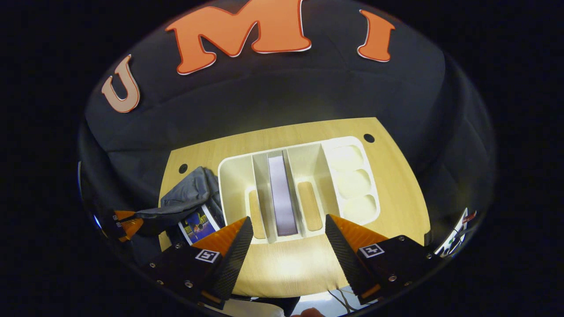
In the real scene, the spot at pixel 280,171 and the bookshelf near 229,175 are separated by 17.9 centimeters, point to point.
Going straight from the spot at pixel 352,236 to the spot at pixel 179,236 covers 54.4 centimeters.
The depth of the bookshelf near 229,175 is 35.4 centimeters.
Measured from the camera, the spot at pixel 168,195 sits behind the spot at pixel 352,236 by 32.7 centimeters.
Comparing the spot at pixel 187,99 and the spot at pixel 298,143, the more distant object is the spot at pixel 298,143.
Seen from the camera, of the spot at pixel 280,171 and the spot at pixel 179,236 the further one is the spot at pixel 179,236.
